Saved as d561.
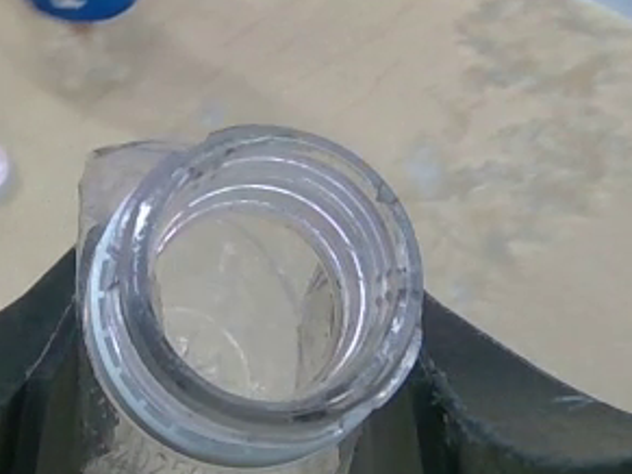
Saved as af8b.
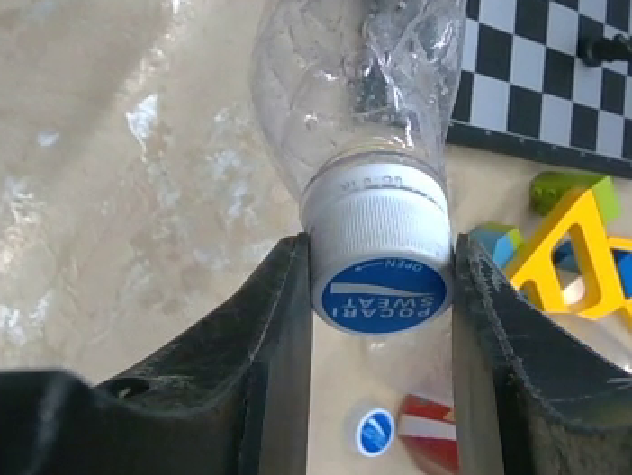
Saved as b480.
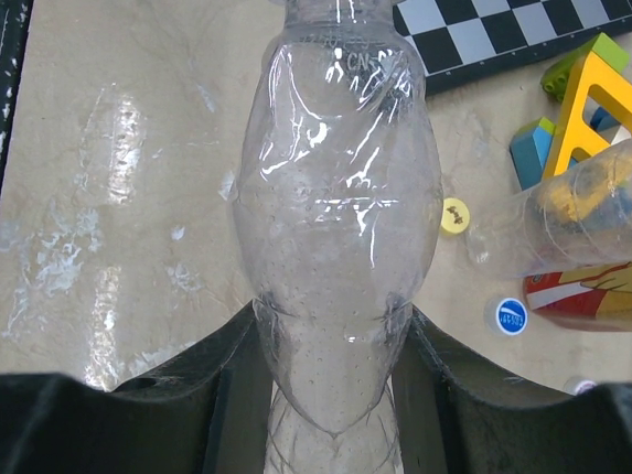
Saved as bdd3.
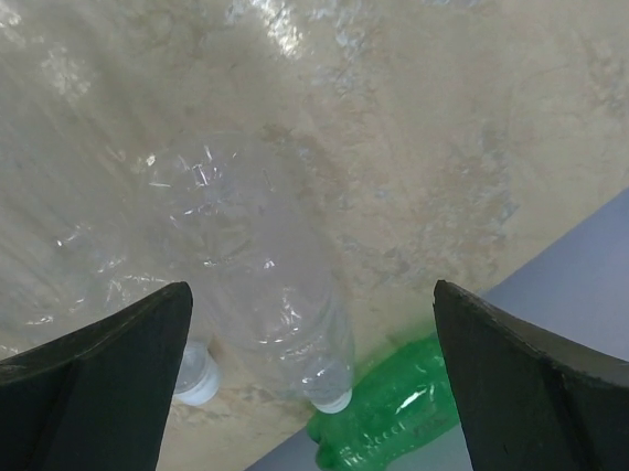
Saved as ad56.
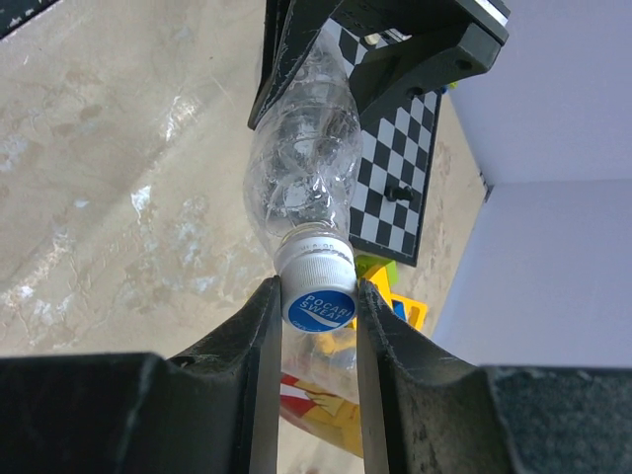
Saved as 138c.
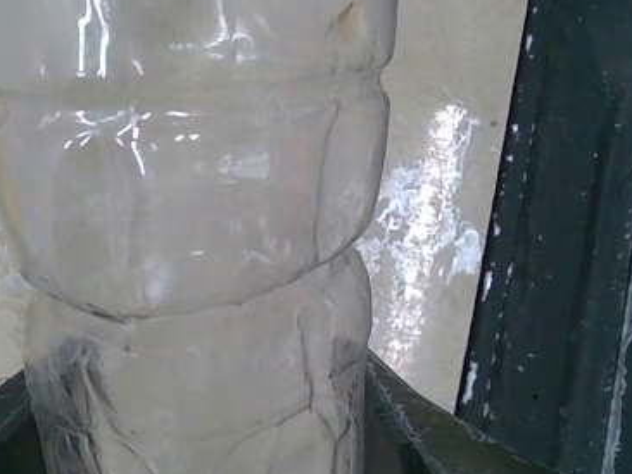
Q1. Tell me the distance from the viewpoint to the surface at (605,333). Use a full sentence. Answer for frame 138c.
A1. In camera coordinates, the surface at (605,333) has a depth of 30.0 centimeters.

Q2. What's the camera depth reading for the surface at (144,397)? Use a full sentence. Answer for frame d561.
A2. The z-distance from the camera to the surface at (144,397) is 9.3 centimeters.

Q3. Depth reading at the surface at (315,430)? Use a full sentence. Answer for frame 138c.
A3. The z-distance from the camera to the surface at (315,430) is 9.4 centimeters.

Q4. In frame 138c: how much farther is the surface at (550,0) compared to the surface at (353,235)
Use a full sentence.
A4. Taking the surface at (353,235) as the reference, the surface at (550,0) is farther away by 22.9 centimeters.

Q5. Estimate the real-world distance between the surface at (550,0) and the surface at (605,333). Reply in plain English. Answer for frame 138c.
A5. Straight-line distance, the surface at (550,0) to the surface at (605,333): 15.5 centimeters.

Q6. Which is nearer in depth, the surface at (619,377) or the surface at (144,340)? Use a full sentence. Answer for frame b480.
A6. Of the surface at (619,377) and the surface at (144,340), the camera is closer to the surface at (144,340).

